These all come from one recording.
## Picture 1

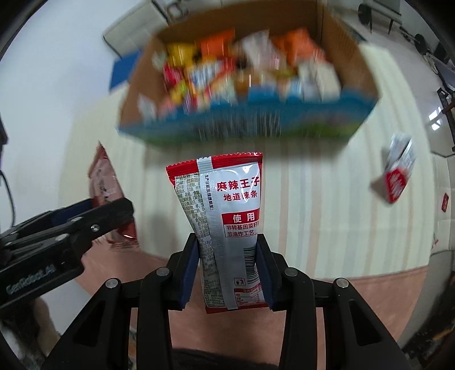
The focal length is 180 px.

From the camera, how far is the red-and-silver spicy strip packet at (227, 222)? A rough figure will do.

Estimated at 104 mm.

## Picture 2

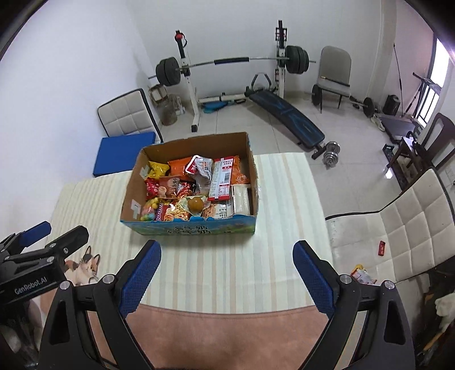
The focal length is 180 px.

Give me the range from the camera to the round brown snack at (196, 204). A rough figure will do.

Somewhere near 444 mm.

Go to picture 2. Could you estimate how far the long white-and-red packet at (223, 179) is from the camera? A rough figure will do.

I'd estimate 459 mm.

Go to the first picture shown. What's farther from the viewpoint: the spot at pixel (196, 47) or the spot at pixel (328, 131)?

That would be the spot at pixel (196, 47).

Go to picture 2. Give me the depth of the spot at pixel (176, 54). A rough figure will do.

1449 mm.

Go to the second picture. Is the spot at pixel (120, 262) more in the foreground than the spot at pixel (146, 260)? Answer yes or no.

no

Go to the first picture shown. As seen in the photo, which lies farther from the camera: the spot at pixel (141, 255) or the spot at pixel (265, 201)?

That would be the spot at pixel (141, 255).

